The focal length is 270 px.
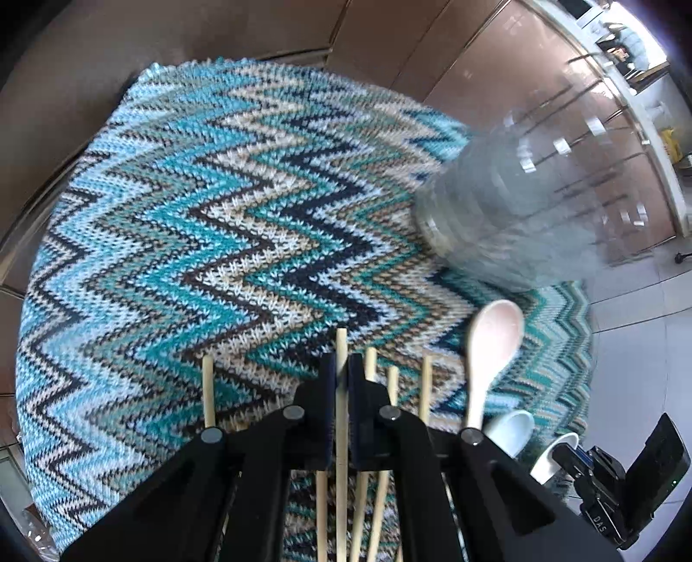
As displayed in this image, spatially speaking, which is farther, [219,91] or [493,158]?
[219,91]

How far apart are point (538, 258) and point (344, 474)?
0.166 meters

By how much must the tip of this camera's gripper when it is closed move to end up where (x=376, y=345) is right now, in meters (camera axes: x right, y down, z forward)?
(0.019, -0.005, 0.015)

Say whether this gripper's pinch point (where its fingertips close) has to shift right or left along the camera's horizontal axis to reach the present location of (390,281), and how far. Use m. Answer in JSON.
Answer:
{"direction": "right", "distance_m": 0.029}

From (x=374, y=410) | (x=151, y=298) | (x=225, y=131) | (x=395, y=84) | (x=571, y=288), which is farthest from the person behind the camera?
(x=395, y=84)

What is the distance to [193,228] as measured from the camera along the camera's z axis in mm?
128

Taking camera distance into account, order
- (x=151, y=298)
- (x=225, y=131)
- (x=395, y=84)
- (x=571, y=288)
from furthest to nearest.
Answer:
(x=395, y=84) → (x=571, y=288) → (x=225, y=131) → (x=151, y=298)

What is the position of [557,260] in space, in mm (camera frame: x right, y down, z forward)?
(134, -19, 124)

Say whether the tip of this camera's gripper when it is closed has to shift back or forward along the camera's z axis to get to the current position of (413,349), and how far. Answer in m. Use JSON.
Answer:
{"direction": "forward", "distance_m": 0.021}

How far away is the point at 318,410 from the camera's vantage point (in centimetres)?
8.4

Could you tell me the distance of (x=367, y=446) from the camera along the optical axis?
0.071 meters

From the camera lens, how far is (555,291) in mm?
223

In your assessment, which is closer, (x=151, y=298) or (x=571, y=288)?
(x=151, y=298)

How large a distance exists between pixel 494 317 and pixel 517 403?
0.091m

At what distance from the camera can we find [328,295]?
0.143m

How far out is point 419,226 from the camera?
168 mm

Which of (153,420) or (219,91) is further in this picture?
(219,91)

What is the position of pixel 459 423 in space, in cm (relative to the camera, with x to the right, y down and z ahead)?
(7.9, 8.9, 15.0)

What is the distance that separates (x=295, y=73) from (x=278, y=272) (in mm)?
189

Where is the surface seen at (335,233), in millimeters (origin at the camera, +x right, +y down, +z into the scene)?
(-4, -33, 152)

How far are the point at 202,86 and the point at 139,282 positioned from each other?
0.169 meters

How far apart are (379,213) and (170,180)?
136 mm

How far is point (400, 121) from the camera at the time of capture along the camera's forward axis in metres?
0.195

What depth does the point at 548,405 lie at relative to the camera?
0.609ft

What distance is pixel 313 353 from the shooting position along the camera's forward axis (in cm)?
13.3

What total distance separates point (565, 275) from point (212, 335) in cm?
23.3

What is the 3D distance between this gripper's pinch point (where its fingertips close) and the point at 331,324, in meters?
0.020
